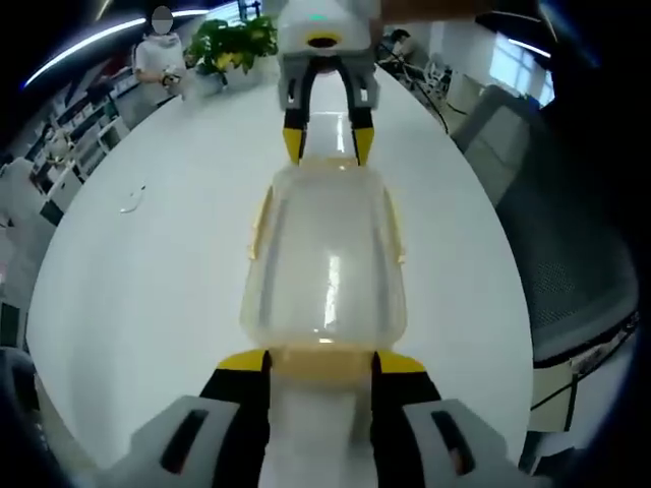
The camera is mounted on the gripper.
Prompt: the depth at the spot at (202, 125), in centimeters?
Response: ~40.2 centimeters.

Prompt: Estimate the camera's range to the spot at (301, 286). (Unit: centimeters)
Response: ~15.8 centimeters.

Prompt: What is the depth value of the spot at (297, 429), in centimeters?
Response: ~12.2 centimeters.

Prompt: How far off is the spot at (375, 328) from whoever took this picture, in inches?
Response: ~5.5 inches.

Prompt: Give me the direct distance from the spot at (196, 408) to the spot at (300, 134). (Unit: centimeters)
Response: ~22.4 centimeters.

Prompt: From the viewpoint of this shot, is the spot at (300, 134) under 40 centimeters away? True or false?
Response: True.

